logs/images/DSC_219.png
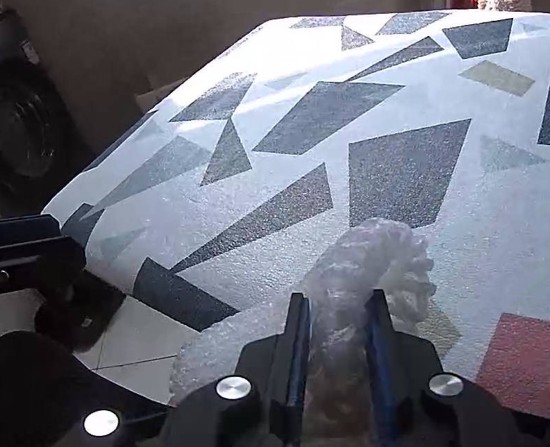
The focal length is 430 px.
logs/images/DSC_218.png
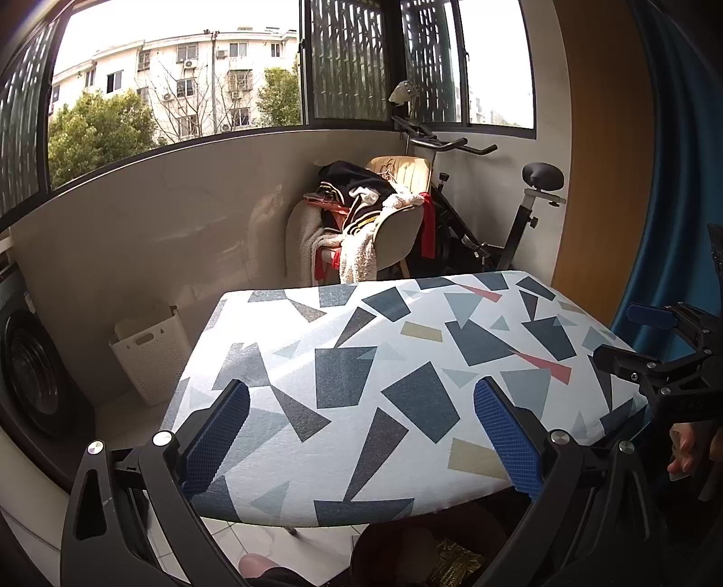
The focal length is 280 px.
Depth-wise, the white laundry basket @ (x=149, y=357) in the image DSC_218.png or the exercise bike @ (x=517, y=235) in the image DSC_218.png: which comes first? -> That would be the white laundry basket.
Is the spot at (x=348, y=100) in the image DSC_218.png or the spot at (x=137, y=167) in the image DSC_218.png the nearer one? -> The spot at (x=137, y=167) in the image DSC_218.png sits closer.
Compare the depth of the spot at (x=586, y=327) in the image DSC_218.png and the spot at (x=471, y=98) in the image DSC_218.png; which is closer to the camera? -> That would be the spot at (x=586, y=327) in the image DSC_218.png.
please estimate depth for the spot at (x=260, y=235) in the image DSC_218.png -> Roughly 126.1 cm.
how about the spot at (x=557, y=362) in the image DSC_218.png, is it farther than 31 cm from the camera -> yes
